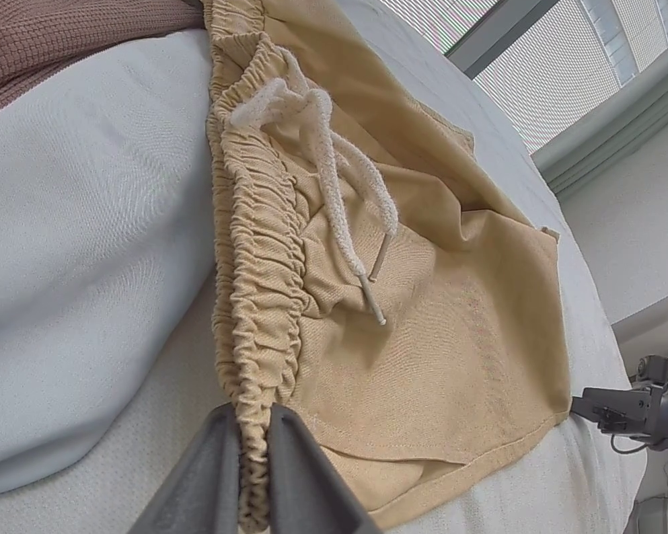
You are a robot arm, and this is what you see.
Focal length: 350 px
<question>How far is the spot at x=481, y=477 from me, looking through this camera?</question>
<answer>About 20.0 cm</answer>
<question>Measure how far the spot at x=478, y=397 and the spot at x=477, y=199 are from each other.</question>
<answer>About 14.2 cm</answer>
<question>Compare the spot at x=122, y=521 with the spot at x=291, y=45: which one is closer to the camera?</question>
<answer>The spot at x=122, y=521</answer>
